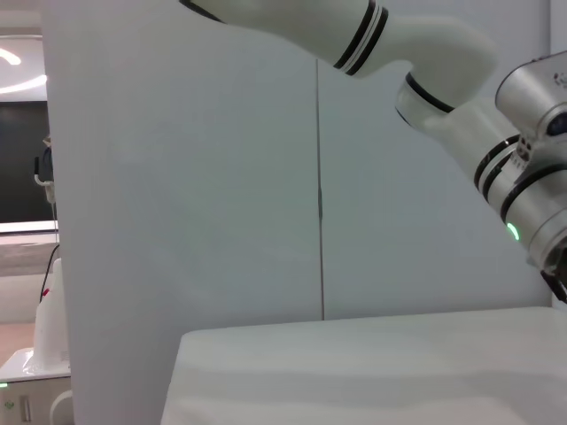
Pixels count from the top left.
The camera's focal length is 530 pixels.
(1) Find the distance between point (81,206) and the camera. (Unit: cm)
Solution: 76.8 centimetres.
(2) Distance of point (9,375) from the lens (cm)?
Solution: 204.5 centimetres.
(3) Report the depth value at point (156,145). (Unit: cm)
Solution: 77.1 centimetres.
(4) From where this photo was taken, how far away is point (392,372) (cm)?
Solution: 63.1 centimetres.
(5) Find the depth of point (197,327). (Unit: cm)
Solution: 81.3 centimetres.
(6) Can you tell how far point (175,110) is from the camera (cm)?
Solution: 76.8 centimetres.
